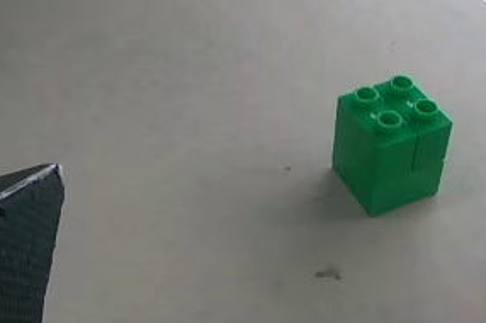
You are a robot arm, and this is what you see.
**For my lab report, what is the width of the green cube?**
about 0.048 meters

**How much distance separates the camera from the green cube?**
about 0.228 meters

